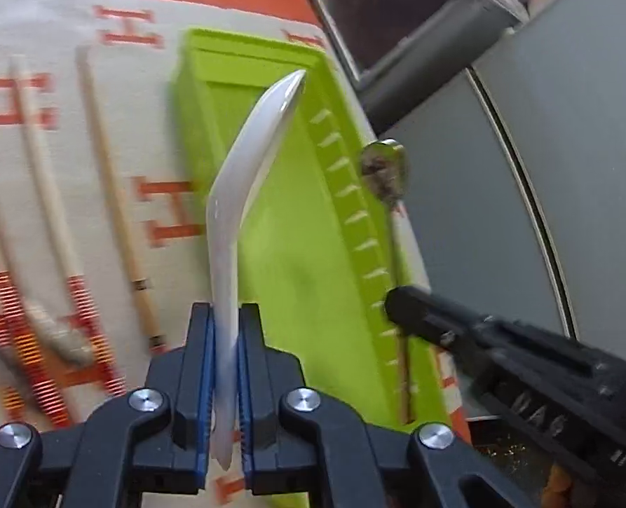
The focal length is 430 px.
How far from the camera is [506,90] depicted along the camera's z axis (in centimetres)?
59.0

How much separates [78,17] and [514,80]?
59.5cm

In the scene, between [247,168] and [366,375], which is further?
[366,375]

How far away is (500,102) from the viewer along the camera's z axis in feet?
1.979

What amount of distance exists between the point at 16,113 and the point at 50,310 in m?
0.119

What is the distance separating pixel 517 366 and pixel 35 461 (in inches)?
5.19

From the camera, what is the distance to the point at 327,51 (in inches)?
15.27

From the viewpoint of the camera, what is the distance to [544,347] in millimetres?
176

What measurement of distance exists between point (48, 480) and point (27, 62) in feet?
0.836

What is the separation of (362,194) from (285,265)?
72mm

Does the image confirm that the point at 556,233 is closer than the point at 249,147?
No

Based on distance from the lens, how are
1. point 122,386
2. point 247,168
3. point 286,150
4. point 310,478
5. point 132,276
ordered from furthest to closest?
point 286,150 → point 132,276 → point 122,386 → point 247,168 → point 310,478

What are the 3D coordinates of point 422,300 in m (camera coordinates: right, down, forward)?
(0.049, 0.021, 0.189)

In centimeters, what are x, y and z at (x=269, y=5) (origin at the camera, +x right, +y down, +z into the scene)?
(-3.4, -23.7, 36.4)

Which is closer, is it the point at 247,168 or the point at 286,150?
the point at 247,168

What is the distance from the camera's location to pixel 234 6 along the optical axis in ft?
1.100

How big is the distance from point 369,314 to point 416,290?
4.14 inches

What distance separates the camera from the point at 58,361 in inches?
7.01

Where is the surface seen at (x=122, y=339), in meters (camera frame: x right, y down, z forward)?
(-0.095, 0.046, 0.202)

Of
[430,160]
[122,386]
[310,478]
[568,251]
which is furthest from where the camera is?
[430,160]

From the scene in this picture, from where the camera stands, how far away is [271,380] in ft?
0.299

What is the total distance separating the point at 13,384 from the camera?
0.160 metres

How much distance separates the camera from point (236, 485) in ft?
0.700
